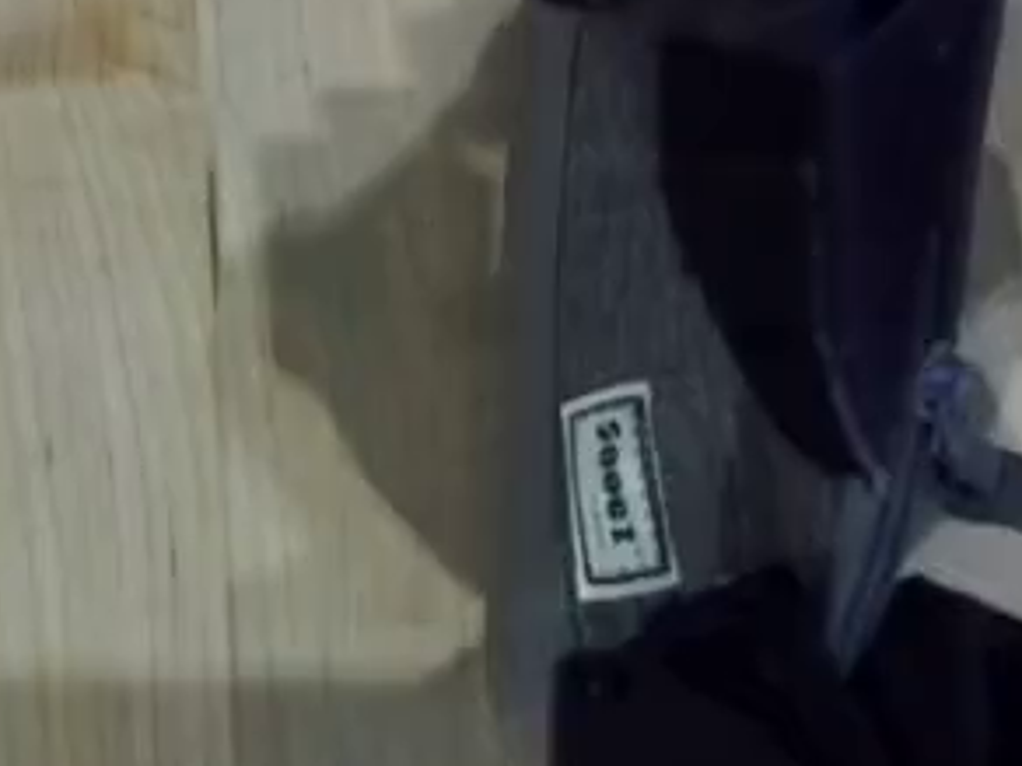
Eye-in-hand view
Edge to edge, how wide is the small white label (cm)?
1.5 cm.
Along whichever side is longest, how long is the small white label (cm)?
3.4 cm.
